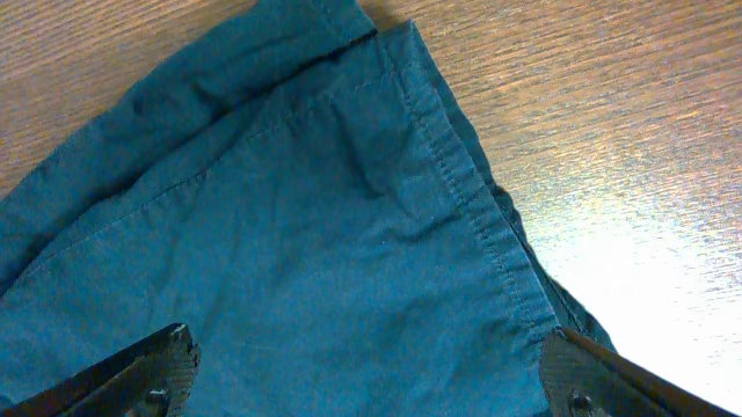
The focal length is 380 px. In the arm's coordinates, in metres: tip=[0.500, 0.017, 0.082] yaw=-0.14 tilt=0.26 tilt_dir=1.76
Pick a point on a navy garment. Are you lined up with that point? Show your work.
Navy garment: pixel (271, 207)
Going straight down, the gripper lands at: (383, 252)
Offset right in the picture ≈ -0.051 m
Offset up in the picture ≈ 0.020 m
Picture right, in the arm's axes = (cos(yaw), sin(yaw)) = (cos(-0.14), sin(-0.14)) = (0.990, -0.140)
Picture up, in the arm's axes = (-sin(yaw), cos(yaw)) = (0.140, 0.990)
Move = offset right × picture right + offset up × picture up = -0.051 × (0.990, -0.140) + 0.020 × (0.140, 0.990) = (-0.048, 0.027) m
Target = tip + move = (0.500, 0.017) + (-0.048, 0.027) = (0.452, 0.044) m
Distance to move = √((-0.048)² + 0.027²) = 0.055 m
Lined up (within 0.02 m)? 0.055 ≥ 0.02, so no
